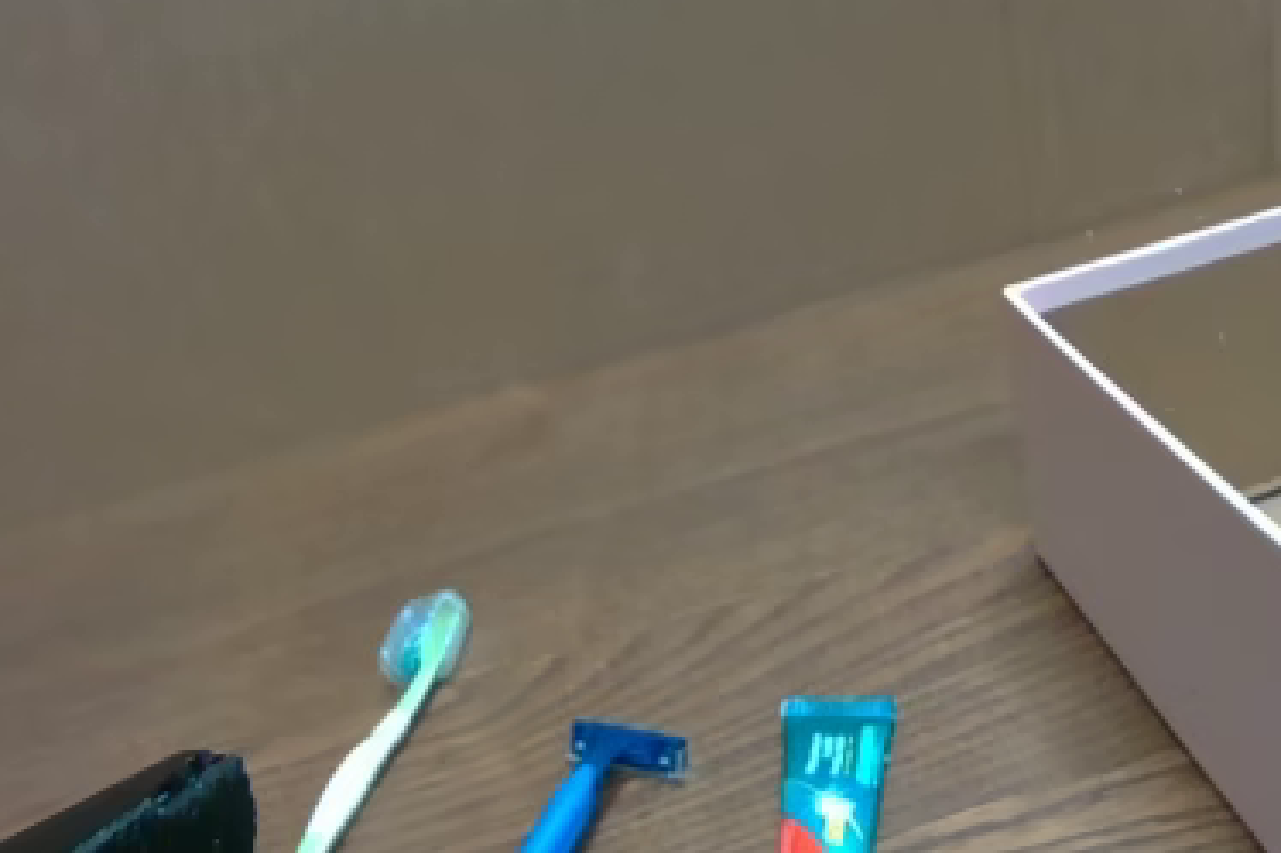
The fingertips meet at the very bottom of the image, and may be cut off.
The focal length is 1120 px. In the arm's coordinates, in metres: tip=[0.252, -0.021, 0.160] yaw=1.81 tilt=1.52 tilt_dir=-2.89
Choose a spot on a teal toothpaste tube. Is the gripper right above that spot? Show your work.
Teal toothpaste tube: at (837, 731)
Spot straight below the gripper: below the picture
Gap right in the picture ~ -0.017 m
Gap up in the picture ~ 0.179 m
Picture right, in the arm's axes = (cos(yaw), sin(yaw)) = (cos(1.81), sin(1.81)) = (-0.237, 0.972)
Picture up, in the arm's axes = (-sin(yaw), cos(yaw)) = (-0.972, -0.237)
Move = gap right * picture right + gap up * picture up = -0.017 * (-0.237, 0.972) + 0.179 * (-0.972, -0.237) = (-0.170, -0.059) m
Target = tip + move = (0.252, -0.021) + (-0.170, -0.059) = (0.082, -0.080) m
Distance to move = sqrt((-0.170)**2 + (-0.059)**2) = 0.180 m
Lined up (within 0.02 m)? 0.180 >= 0.02, so no
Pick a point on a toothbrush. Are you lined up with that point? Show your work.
Toothbrush: at (419, 649)
Spot straight below the gripper: below the picture
Gap right in the picture ~ -0.171 m
Gap up in the picture ~ 0.250 m
Picture right, in the arm's axes = (cos(yaw), sin(yaw)) = (cos(1.81), sin(1.81)) = (-0.237, 0.972)
Picture up, in the arm's axes = (-sin(yaw), cos(yaw)) = (-0.972, -0.237)
Move = gap right * picture right + gap up * picture up = -0.171 * (-0.237, 0.972) + 0.250 * (-0.972, -0.237) = (-0.202, -0.225) m
Target = tip + move = (0.252, -0.021) + (-0.202, -0.225) = (0.050, -0.246) m
Distance to move = sqrt((-0.202)**2 + (-0.225)**2) = 0.302 m
Lined up (within 0.02 m)? 0.302 >= 0.02, so no
